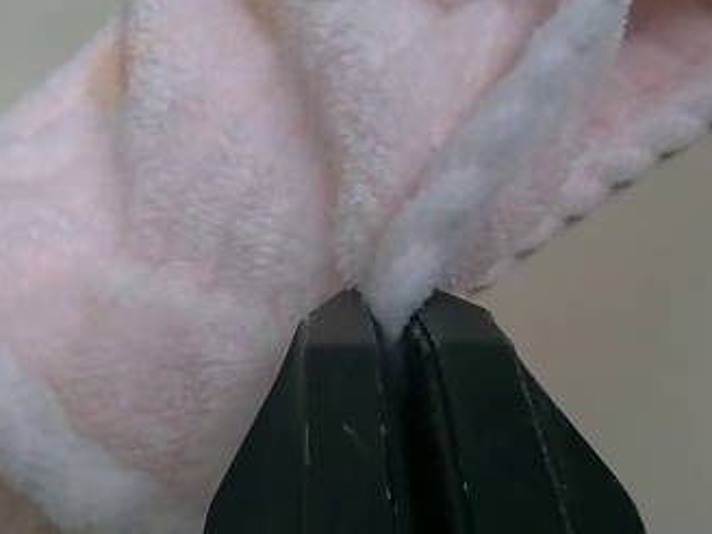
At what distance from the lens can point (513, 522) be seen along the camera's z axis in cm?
6.3

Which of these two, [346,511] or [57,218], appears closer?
[346,511]

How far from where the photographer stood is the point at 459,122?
0.113 meters

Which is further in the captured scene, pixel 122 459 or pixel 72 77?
pixel 72 77

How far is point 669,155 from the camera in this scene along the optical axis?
12.9cm

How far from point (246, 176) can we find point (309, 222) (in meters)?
0.014

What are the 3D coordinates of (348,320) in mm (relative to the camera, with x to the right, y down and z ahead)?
(-1, 5, 84)

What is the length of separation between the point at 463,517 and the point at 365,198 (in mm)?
52

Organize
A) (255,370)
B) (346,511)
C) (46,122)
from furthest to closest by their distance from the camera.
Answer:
1. (46,122)
2. (255,370)
3. (346,511)

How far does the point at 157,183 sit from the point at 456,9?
5.1cm

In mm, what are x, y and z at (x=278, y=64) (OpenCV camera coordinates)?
(-12, -32, 134)

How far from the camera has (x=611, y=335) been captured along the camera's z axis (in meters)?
0.110

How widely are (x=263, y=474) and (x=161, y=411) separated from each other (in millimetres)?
44

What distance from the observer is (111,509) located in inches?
4.02

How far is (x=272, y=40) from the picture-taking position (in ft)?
0.452

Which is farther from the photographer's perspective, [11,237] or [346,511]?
[11,237]

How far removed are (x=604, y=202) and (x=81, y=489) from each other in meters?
0.080

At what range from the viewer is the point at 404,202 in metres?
0.105

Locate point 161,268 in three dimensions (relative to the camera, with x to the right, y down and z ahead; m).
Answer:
(-0.028, 0.000, 0.122)

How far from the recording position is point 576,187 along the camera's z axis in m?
0.124

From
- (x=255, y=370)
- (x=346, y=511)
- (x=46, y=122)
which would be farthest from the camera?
(x=46, y=122)

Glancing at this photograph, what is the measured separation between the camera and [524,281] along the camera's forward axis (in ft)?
0.381
